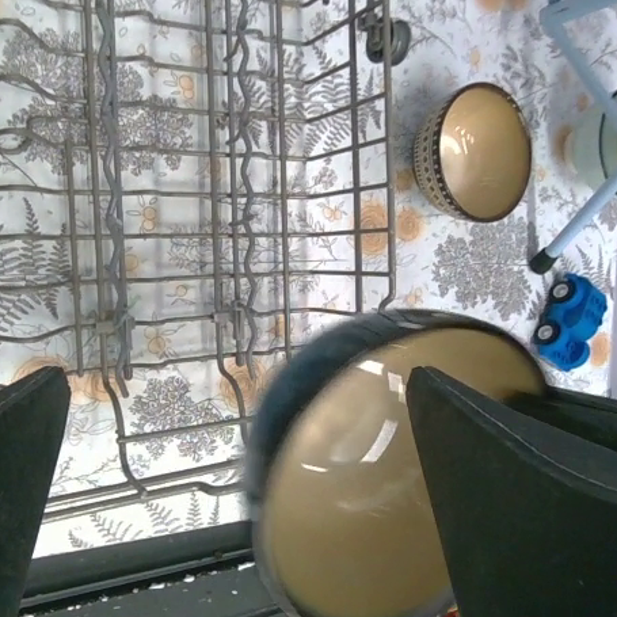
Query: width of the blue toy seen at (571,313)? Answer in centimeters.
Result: 5
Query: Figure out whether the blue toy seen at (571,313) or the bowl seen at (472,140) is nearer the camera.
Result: bowl
